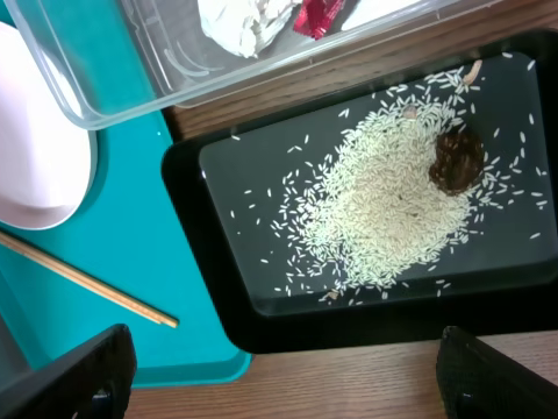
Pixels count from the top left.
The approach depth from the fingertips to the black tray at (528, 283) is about 16.0 centimeters.
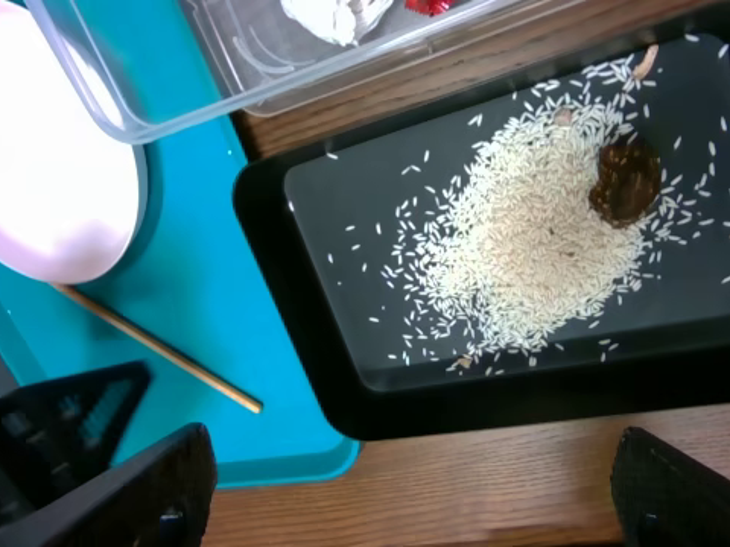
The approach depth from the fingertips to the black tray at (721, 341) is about 16.6 centimeters.
